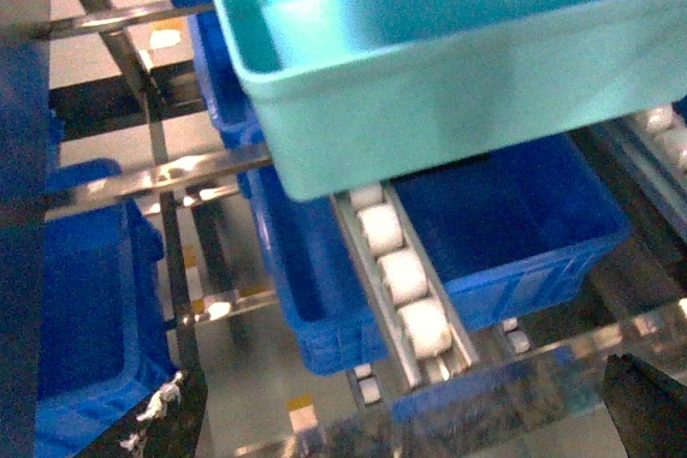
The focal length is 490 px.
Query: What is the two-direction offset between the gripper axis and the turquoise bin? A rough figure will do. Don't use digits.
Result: Left zero centimetres and up three centimetres.
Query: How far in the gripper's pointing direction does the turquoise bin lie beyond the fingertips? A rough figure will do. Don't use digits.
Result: Seventeen centimetres.
